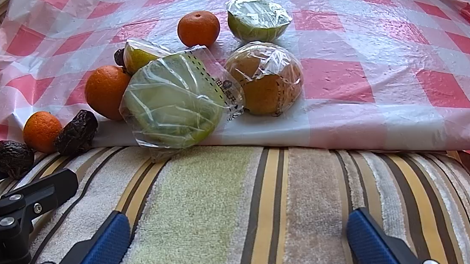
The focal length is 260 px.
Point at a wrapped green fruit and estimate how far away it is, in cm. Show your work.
Position in the image: (174, 107)
Edge pixels: (132, 130), (212, 77)
Apparent size = sqrt((212 - 132)**2 + (130 - 77)**2) = 96 px
True size ~ 5.9 cm
Depth = focal length * true size / apparent size = 260 * 5.9 / 96 = 16.0 cm
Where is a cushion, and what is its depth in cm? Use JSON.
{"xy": [240, 243], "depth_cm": 9.9}
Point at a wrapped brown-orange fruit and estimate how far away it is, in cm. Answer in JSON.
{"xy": [265, 78], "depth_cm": 16.8}
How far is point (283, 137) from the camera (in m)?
0.168
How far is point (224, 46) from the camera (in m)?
0.246
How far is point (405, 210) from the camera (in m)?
0.113
